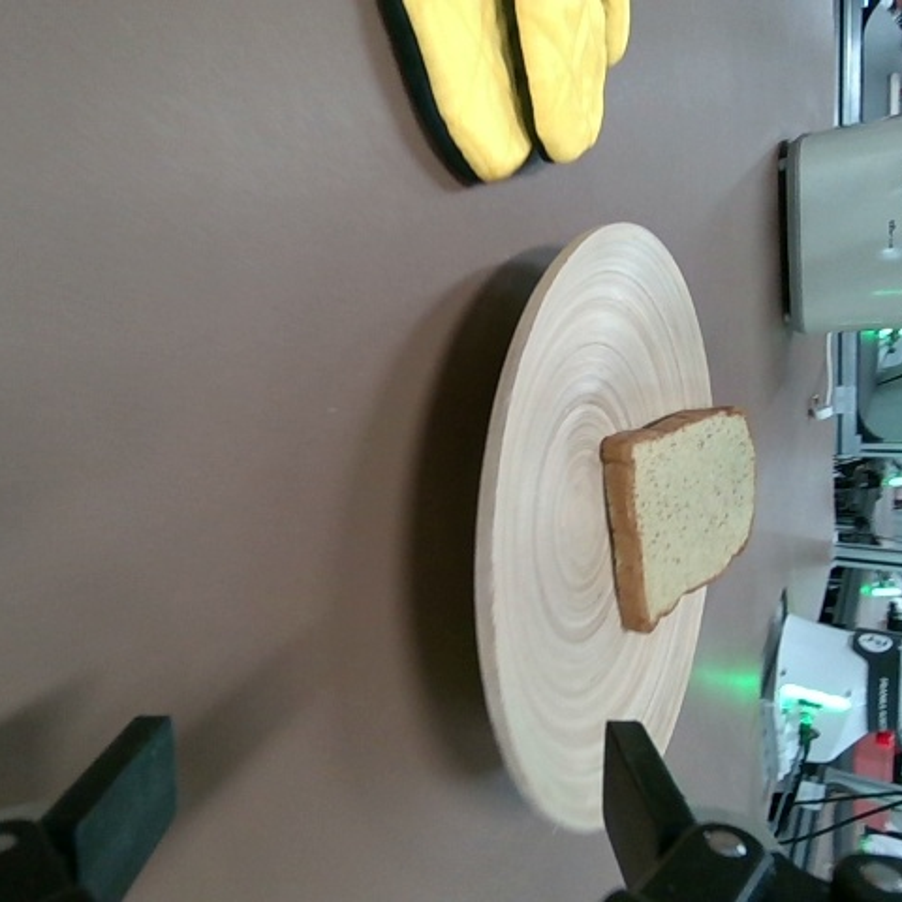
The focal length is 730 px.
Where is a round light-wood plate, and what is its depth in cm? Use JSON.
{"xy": [606, 357], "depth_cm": 37.1}
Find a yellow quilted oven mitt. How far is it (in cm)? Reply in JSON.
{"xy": [451, 42], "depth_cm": 25.7}
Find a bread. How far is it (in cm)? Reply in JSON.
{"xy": [677, 474], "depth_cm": 41.4}
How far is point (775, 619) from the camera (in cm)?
100.0
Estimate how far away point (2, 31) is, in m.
0.151
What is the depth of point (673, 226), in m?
0.541
